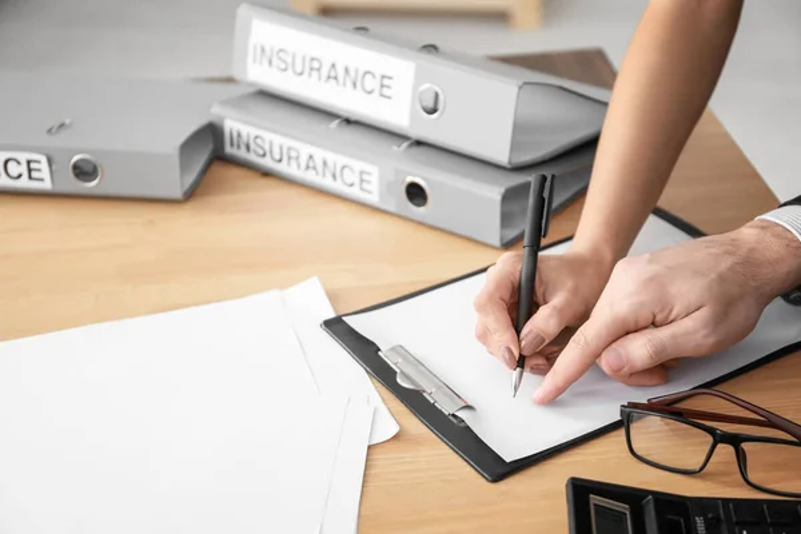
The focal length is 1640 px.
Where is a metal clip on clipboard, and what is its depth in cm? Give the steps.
Pixel: (425, 382)
Edge pixels: (386, 350), (463, 422)
Apparent span = sqrt((463 - 386)^2 + (422 - 350)^2) = 105 px
Physical span: about 7.0 cm
Distance from the camera = focal length * physical span / apparent span = 1640 * 7.0 / 105 = 109.3 cm
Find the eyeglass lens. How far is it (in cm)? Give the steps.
Pixel: (669, 442)
Edge pixels: (629, 429), (708, 454)
Apparent span = sqrt((708 - 629)^2 + (454 - 429)^2) = 83 px
Physical span: about 5.2 cm
Distance from the camera = focal length * physical span / apparent span = 1640 * 5.2 / 83 = 102.7 cm
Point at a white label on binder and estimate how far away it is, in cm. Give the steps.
Pixel: (330, 72)
Edge pixels: (248, 46), (411, 98)
Apparent span = sqrt((411 - 248)^2 + (98 - 46)^2) = 171 px
Physical span: about 13.4 cm
Distance from the camera = focal length * physical span / apparent span = 1640 * 13.4 / 171 = 128.5 cm
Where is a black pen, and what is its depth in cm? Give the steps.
Pixel: (530, 260)
Edge pixels: (514, 394), (544, 175)
Apparent span = sqrt((544 - 514)^2 + (394 - 175)^2) = 221 px
Physical span: about 14.9 cm
Distance from the camera = focal length * physical span / apparent span = 1640 * 14.9 / 221 = 110.6 cm
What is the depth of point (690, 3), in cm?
122.3
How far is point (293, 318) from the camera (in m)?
1.151
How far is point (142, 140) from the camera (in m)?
1.286
